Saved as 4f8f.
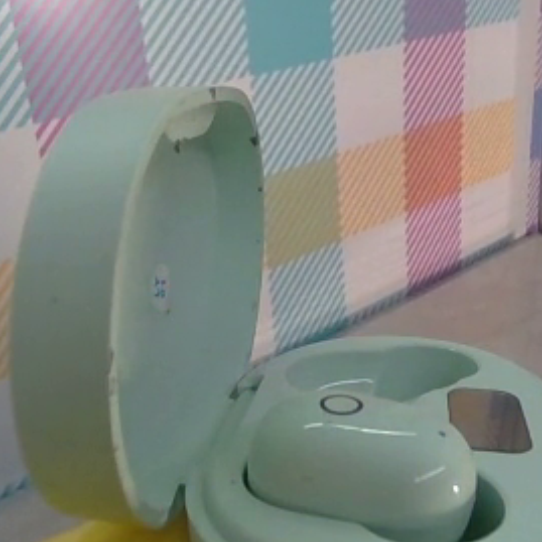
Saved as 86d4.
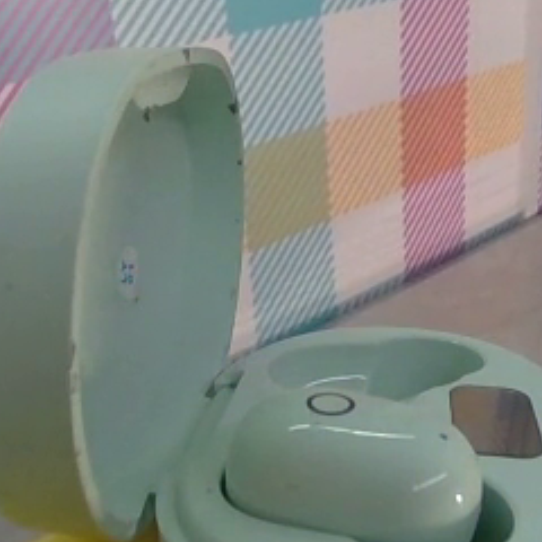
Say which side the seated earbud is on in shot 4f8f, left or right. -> right
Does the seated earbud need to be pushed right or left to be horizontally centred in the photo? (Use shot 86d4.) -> left
